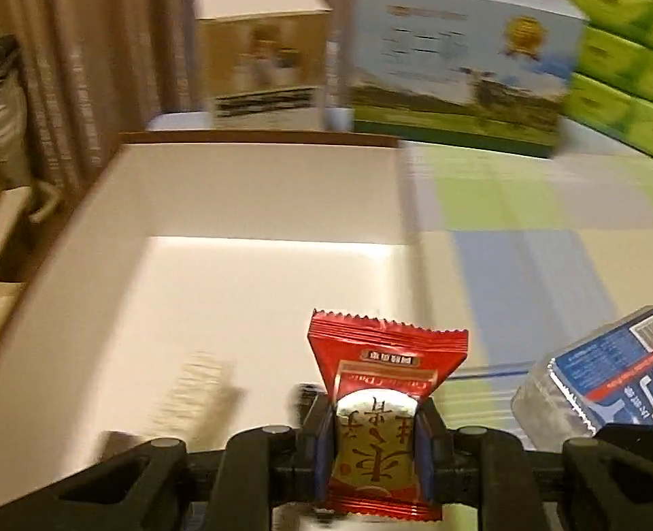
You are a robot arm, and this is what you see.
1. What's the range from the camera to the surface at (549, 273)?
The surface at (549, 273) sits about 450 mm away.
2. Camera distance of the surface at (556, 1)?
Roughly 525 mm from the viewpoint.
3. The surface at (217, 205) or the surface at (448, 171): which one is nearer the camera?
The surface at (217, 205) is closest.
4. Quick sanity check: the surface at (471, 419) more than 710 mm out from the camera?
no
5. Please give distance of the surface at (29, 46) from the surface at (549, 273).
That's roughly 1458 mm.
